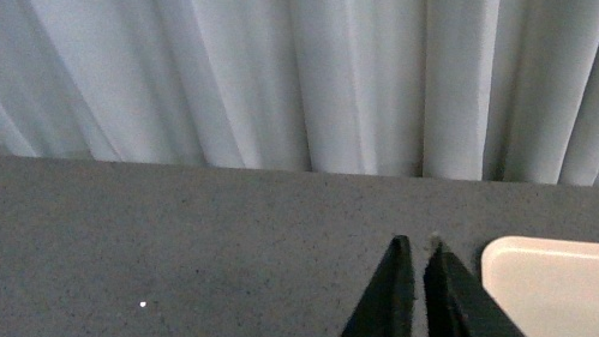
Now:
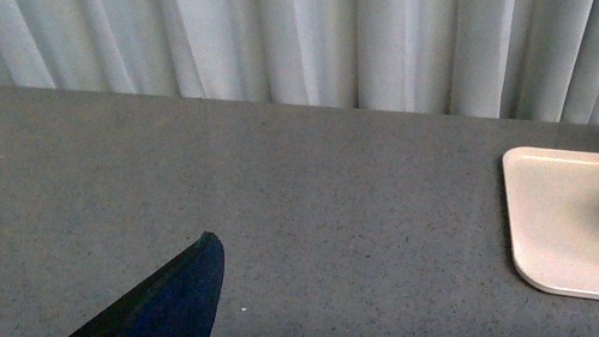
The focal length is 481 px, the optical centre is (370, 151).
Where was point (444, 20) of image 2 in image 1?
[407, 65]
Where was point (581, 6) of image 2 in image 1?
[584, 50]
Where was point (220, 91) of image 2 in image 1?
[137, 153]
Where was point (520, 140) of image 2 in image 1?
[506, 218]
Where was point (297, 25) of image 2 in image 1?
[216, 78]
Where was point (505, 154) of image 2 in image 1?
[486, 247]
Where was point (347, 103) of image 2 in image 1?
[295, 163]
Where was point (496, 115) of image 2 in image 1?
[478, 177]
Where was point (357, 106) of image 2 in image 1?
[306, 165]
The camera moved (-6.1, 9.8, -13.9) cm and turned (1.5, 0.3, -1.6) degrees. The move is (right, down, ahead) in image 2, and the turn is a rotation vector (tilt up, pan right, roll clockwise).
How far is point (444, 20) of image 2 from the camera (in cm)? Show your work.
Match in image 1: (407, 65)
Lens distortion: small
With the camera's turn undone = (407, 65) rotated by (-1.5, -0.3, 1.6) degrees = (407, 79)
Disparity in y = 79 - 20 = 59 px
Pixels from centre = 79 - 151 = -72 px
Depth = (focal length * move down - pixels from centre * move ahead) / disparity = (481 * 9.8 - (-72) * (-13.9)) / 59 = (4713.8 - 1000.8) / 59 = 3713 / 59 = 62.9 cm
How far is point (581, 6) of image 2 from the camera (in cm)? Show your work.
Match in image 1: (584, 50)
Lens distortion: small
With the camera's turn undone = (584, 50) rotated by (-1.5, -0.3, 1.6) degrees = (582, 69)
Disparity in y = 69 - 6 = 63 px
Pixels from centre = 69 - 151 = -82 px
Depth = (focal length * move down - pixels from centre * move ahead) / disparity = (481 * 9.8 - (-82) * (-13.9)) / 63 = (4713.8 - 1139.8) / 63 = 3574 / 63 = 56.7 cm
